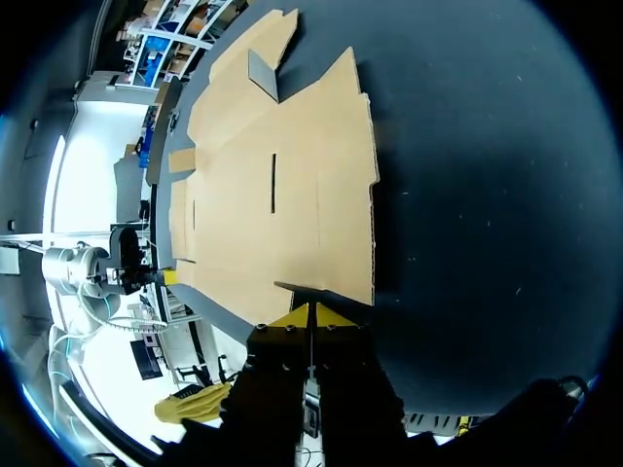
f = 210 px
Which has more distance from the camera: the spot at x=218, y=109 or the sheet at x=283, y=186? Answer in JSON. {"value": "spot at x=218, y=109"}
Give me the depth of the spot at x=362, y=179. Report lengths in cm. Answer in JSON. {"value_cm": 8.2}
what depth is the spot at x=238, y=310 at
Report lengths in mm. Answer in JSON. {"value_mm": 171}
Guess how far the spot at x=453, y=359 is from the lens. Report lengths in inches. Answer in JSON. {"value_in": 2.6}
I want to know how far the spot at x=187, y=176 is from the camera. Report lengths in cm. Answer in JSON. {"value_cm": 30.3}
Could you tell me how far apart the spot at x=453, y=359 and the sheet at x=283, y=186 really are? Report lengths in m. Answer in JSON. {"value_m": 0.141}
